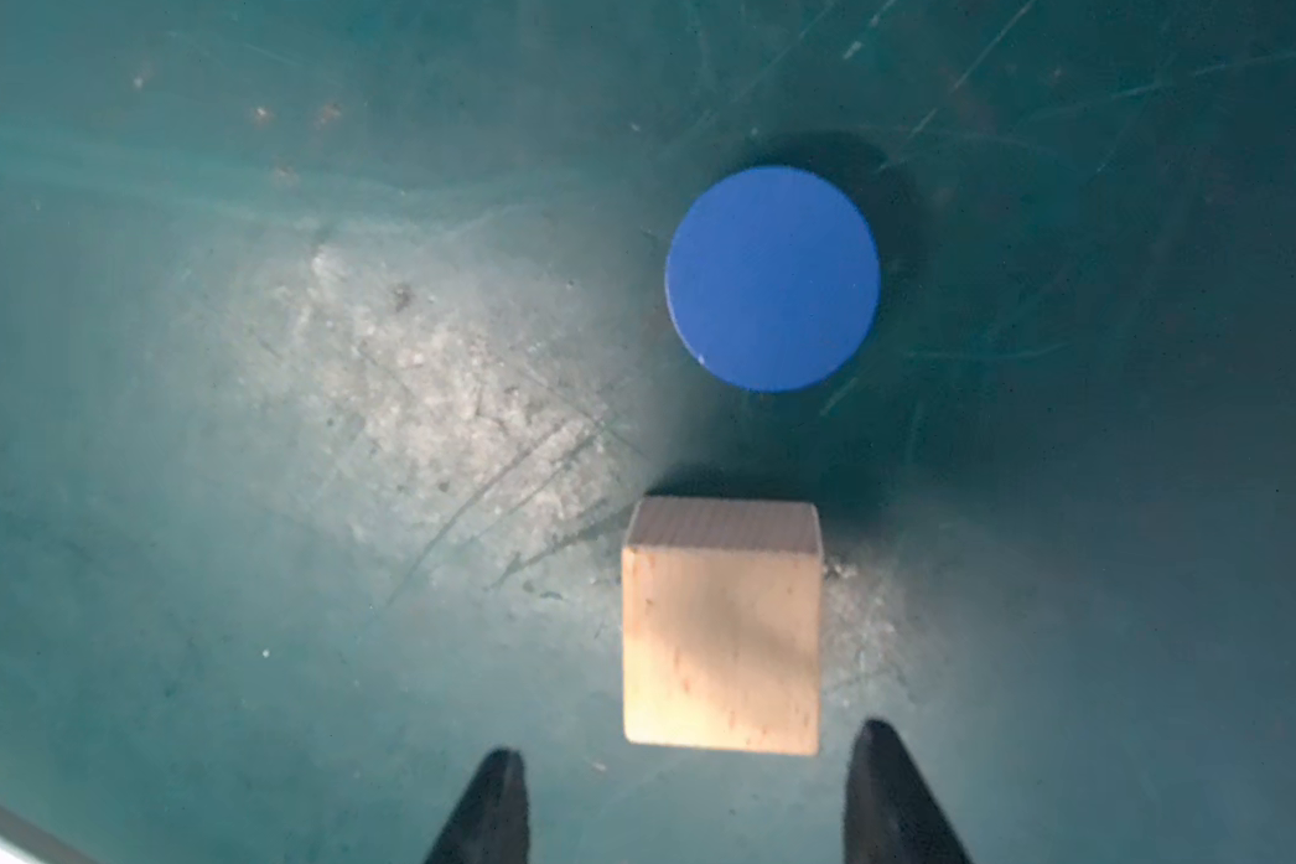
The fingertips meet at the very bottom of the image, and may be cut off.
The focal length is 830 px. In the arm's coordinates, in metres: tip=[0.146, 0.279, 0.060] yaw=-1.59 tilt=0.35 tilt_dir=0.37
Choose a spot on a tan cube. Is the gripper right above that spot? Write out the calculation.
Tan cube: pixel (721, 627)
Spot straight below the gripper: (663, 646)
Gap right in the image: about 0.008 m
Gap up in the image: about 0.004 m
Image right, in the arm's axes = (cos(yaw), sin(yaw)) = (cos(-1.59), sin(-1.59)) = (-0.019, -1.000)
Image up, in the arm's axes = (-sin(yaw), cos(yaw)) = (1.000, -0.019)
Move = gap right * image right + gap up * image up = 0.008 * (-0.019, -1.000) + 0.004 * (1.000, -0.019) = (0.004, -0.008) m
Goal = tip + move = (0.146, 0.279) + (0.004, -0.008) = (0.150, 0.271) m
Distance to move = sqrt(0.004^2 + (-0.008)^2) = 0.009 m
Lined up (within 0.02 m)? 0.009 < 0.02, so yes
